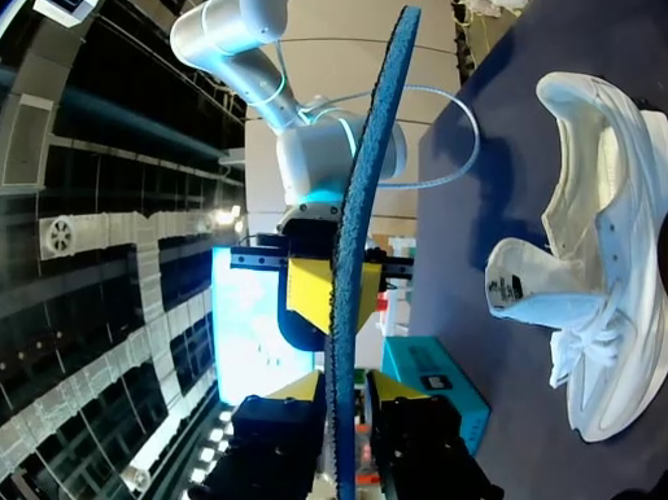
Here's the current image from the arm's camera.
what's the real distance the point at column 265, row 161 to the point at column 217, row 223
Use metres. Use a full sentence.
Taking depth into account, the point at column 265, row 161 and the point at column 217, row 223 are 4.62 m apart.

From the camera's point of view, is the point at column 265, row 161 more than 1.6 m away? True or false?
true

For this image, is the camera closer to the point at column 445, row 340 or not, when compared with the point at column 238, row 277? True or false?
true

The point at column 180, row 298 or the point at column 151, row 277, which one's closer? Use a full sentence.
Weighing the point at column 151, row 277 against the point at column 180, row 298 for camera distance, the nearer is the point at column 151, row 277.

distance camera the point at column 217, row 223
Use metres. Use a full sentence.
From the viewpoint of this photo, the point at column 217, row 223 is 6.17 m away.

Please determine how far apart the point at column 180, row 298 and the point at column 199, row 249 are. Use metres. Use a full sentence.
The point at column 199, row 249 lies at a distance from the point at column 180, row 298 of about 1.18 m.

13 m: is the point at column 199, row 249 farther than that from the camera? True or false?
false

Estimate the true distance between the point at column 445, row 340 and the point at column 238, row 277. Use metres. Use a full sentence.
The distance separating the point at column 445, row 340 and the point at column 238, row 277 is roughly 1.29 m.

